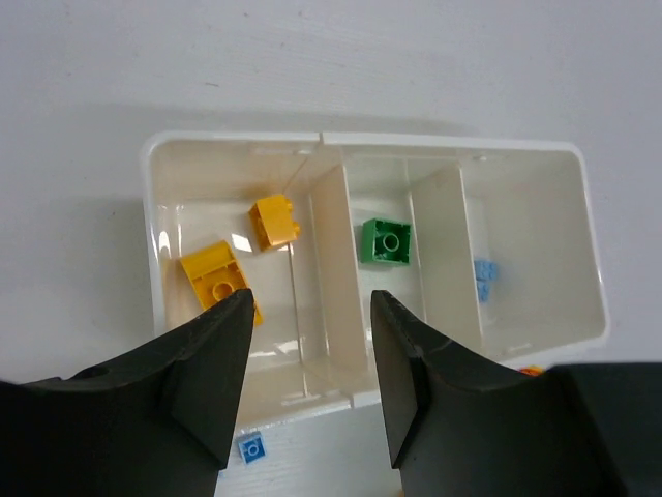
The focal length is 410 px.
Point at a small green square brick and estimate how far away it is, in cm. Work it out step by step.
Pixel: (385, 238)
Opposite edges: (362, 239), (409, 243)
Size in the image = sqrt((409 - 362)^2 + (243 - 239)^2) = 47 px
True size ≈ 3.5 cm
Depth = focal length * true size / size in the image = 410 * 3.5 / 47 = 30.5 cm
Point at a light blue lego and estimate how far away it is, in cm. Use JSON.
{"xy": [486, 269], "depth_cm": 34.5}
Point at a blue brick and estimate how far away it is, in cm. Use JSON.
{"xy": [251, 444], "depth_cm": 26.6}
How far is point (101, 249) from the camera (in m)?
0.25
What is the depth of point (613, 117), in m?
0.45
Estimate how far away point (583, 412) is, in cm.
3.2
